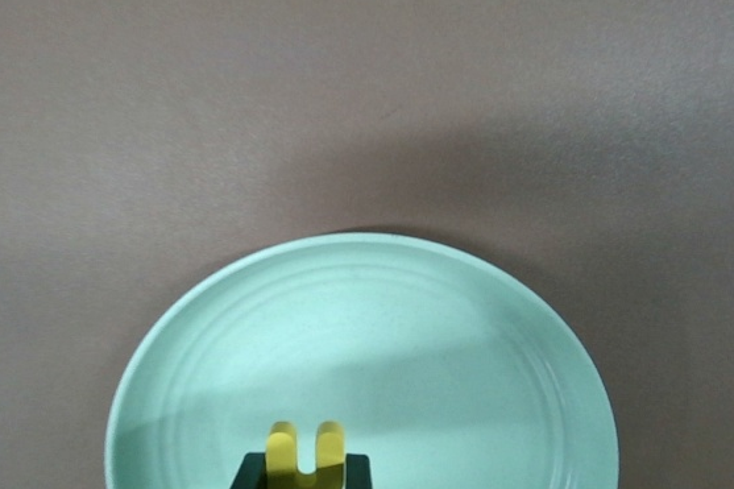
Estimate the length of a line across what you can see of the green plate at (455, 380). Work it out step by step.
Actual size ≈ 18.4 cm
Edge pixels: (127, 368), (613, 426)
Size in the image = √((613 − 127)² + (426 − 368)²) = 489 px
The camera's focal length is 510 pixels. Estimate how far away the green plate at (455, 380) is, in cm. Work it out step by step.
Depth = focal length × actual size ÷ size in the image = 510 × 18.4 ÷ 489 = 19.2 cm
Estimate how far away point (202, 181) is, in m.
0.200
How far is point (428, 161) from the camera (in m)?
0.196
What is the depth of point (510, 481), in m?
0.218
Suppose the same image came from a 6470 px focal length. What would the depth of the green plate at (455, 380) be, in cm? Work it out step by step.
Depth = focal length × actual size ÷ size in the image = 6470 × 18.4 ÷ 489 = 243.5 cm
